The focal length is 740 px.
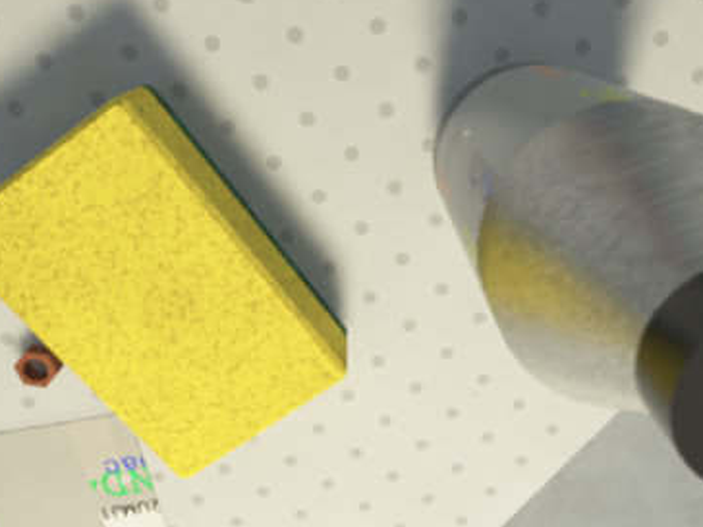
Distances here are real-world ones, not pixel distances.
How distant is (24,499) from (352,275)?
6.05 inches

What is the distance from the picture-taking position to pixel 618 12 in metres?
0.227

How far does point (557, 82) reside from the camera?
0.582 feet

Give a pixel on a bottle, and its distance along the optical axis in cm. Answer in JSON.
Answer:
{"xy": [638, 251], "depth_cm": 11.0}

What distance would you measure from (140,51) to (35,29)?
0.099 feet

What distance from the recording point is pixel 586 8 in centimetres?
22.6

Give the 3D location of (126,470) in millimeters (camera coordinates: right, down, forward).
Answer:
(-84, 78, 281)

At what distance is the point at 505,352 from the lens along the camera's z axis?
0.265 metres

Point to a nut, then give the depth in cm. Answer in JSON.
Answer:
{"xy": [35, 375], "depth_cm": 26.5}

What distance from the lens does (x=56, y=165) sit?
0.211 m

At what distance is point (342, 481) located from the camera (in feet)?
0.932

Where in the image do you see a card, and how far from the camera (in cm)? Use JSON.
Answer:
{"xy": [37, 487], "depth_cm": 28.4}

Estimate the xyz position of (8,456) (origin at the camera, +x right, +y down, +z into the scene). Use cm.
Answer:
(-12.6, 7.2, 27.9)

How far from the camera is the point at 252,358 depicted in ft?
0.754

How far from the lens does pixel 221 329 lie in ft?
0.744

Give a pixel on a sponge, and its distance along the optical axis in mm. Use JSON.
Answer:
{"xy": [155, 282], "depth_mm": 222}
